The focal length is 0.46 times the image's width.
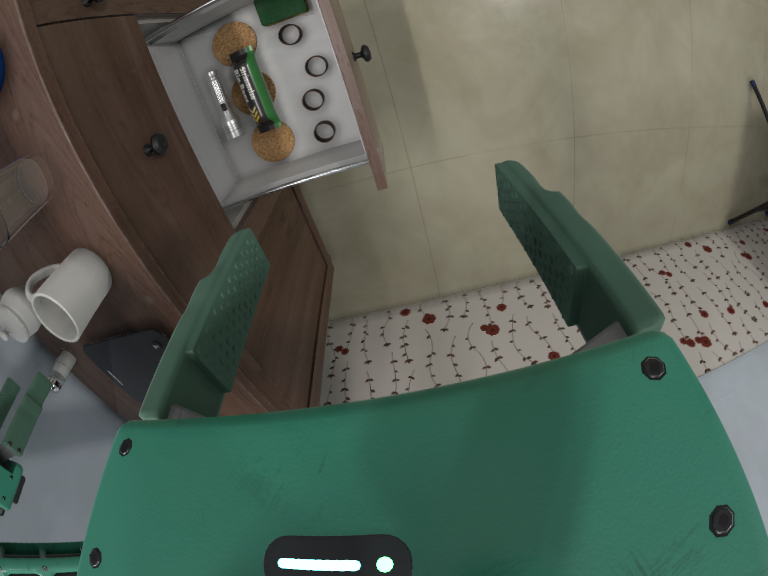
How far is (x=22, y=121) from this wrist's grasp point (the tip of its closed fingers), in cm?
44.7

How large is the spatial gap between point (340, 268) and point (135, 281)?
1.012 meters

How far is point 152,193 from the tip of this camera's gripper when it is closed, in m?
0.423

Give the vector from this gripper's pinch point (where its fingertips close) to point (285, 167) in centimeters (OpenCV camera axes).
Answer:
(-21.1, -23.4, 57.7)

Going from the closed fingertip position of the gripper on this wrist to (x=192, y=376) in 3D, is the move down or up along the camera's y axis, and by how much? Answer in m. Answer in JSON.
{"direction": "down", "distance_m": 0.056}

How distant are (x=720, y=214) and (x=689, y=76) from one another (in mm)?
816

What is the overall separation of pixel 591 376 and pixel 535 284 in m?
1.493

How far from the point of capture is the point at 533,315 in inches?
50.62

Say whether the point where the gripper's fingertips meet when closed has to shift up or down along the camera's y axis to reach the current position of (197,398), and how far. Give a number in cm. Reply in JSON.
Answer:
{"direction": "down", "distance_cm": 6.3}

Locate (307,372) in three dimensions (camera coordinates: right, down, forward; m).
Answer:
(-0.190, 0.210, 0.842)

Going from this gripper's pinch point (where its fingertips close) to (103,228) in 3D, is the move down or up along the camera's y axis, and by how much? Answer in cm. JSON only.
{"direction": "up", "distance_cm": 4.1}

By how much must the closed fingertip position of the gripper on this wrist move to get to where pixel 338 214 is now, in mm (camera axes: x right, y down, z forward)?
(-156, -230, 1074)

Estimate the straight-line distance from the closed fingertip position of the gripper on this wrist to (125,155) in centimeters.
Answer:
41.9

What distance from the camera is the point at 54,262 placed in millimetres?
344

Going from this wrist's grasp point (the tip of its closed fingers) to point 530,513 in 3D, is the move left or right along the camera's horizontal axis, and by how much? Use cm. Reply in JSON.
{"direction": "right", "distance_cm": 2.1}

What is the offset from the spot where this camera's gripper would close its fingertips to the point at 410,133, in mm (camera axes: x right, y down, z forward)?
(88, -458, 892)

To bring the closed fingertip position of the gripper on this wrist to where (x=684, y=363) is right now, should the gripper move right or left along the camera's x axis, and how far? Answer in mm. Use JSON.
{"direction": "right", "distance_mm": 49}

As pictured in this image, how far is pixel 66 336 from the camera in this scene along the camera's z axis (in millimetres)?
310

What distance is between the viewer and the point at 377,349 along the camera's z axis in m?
1.375

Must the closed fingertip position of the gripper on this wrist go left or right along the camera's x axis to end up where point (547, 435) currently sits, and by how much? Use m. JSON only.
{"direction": "right", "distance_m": 0.025}
